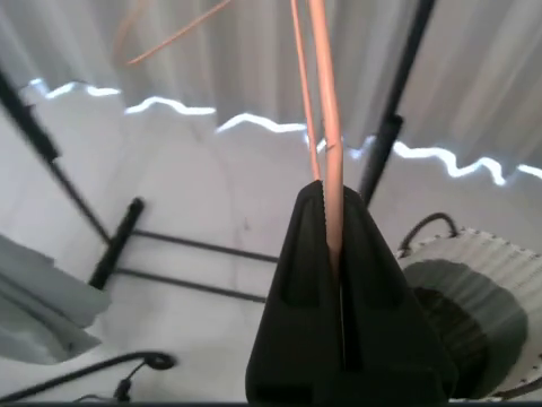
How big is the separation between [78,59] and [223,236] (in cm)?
101.5

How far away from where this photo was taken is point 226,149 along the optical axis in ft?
5.001

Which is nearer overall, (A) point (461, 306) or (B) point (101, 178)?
(A) point (461, 306)

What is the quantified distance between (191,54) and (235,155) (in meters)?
0.417

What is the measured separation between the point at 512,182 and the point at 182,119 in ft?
4.668

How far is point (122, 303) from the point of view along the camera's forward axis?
1163mm

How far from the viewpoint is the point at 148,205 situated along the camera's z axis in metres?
1.370

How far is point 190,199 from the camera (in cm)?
138.4

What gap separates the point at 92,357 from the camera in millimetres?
1075

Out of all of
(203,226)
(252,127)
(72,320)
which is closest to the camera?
(72,320)

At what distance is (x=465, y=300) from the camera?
0.962 metres

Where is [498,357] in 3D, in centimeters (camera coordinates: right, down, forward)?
(56.5, 38.4, 86.1)

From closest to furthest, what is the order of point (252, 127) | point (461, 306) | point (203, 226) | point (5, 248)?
point (5, 248)
point (461, 306)
point (203, 226)
point (252, 127)

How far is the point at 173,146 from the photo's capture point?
153.3 centimetres

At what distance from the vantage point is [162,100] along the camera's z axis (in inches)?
65.71

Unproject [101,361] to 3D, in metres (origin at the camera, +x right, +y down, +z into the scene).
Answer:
(-0.486, 0.453, 1.073)

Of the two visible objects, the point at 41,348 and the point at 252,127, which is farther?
the point at 252,127

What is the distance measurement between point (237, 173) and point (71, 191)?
61.1 cm

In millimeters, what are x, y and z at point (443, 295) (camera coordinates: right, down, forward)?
(490, 262, 1003)

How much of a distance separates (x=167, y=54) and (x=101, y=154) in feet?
1.564

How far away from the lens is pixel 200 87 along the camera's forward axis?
1.543m

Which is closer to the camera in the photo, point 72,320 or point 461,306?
point 72,320

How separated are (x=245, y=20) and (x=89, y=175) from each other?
32.33 inches
